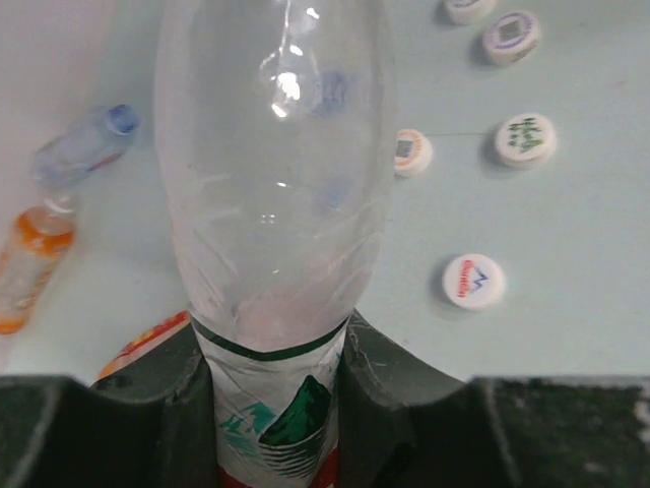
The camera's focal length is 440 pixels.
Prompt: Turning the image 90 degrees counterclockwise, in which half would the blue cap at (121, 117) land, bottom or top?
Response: Bottom

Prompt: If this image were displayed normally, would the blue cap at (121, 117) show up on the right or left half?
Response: Left

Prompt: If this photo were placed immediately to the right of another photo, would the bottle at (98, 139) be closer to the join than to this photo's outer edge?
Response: Yes

